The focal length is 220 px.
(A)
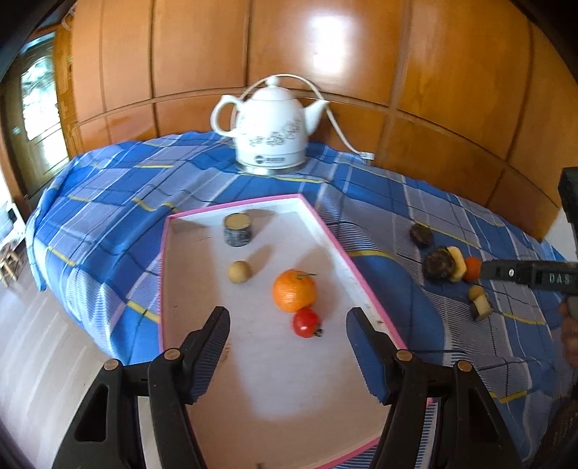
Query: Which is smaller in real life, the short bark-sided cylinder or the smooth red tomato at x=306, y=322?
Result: smooth red tomato
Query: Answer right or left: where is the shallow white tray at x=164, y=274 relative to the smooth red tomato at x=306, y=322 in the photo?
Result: left
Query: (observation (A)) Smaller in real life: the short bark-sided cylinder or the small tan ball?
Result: small tan ball
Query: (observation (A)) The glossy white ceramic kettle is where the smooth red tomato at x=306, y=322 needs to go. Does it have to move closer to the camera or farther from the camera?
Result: farther
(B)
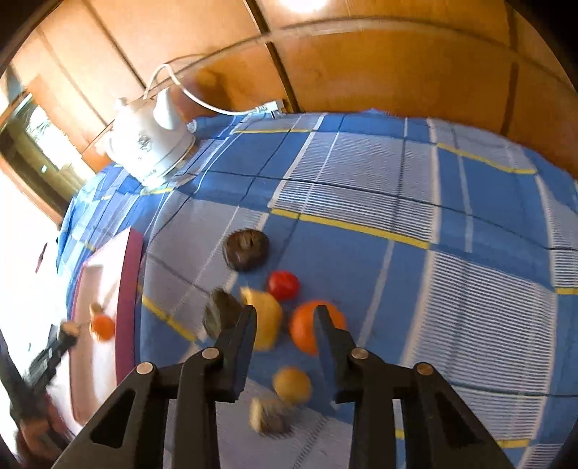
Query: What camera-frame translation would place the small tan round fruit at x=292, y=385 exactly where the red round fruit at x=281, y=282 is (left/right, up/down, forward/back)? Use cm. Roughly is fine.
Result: left: 1, then up: 7, then forward: 4
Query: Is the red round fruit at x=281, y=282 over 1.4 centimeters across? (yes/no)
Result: yes
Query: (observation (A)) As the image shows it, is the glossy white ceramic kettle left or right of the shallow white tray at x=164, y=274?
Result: right
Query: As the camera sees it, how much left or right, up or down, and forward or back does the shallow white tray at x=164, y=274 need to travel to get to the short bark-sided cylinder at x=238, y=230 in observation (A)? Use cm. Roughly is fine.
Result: right: 7, then up: 5, then forward: 5
